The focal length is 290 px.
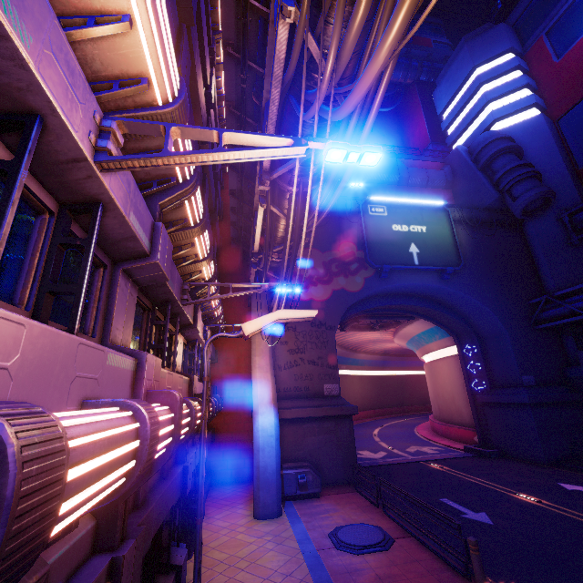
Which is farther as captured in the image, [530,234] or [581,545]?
[530,234]

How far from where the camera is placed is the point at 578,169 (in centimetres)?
2392

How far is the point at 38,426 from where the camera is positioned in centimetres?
135

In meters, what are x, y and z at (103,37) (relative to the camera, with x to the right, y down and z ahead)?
(-2.09, -2.82, 3.24)

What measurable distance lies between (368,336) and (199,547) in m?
39.3

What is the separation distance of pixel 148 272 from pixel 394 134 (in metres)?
46.1

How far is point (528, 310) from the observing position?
73.5 ft

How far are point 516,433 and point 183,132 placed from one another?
26433 mm

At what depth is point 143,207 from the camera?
4500mm

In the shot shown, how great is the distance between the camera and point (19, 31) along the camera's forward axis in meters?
1.96

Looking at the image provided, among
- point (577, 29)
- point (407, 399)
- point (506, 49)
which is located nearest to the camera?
point (577, 29)

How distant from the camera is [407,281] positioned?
21.4m

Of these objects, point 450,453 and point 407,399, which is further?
point 407,399

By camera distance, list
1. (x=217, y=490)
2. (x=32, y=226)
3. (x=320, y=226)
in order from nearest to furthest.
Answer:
(x=32, y=226), (x=217, y=490), (x=320, y=226)

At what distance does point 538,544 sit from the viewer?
9445 mm

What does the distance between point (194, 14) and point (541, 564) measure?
728 inches

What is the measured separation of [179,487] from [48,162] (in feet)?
26.6

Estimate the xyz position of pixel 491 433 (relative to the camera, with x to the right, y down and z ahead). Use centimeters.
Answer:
(1517, 1074, 2211)

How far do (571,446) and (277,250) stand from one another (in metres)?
21.3

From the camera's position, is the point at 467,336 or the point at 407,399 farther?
the point at 407,399

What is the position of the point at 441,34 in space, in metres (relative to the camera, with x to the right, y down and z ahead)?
(22.88, -39.29, 44.50)

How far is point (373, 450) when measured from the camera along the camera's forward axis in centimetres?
2531

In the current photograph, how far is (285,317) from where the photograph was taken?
4.97 m
